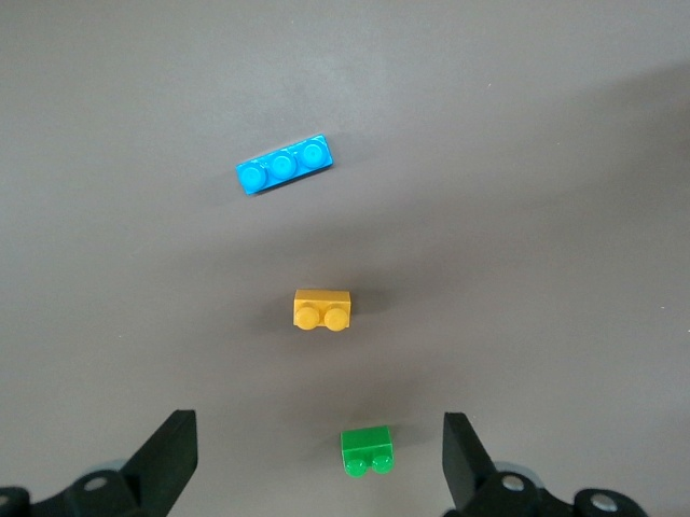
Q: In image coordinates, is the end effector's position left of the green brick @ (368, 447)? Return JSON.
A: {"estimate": true}
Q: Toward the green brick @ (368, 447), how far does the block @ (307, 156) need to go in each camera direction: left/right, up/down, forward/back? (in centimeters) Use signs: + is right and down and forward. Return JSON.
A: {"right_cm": 6.4, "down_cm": 33.0, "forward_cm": 10.6}
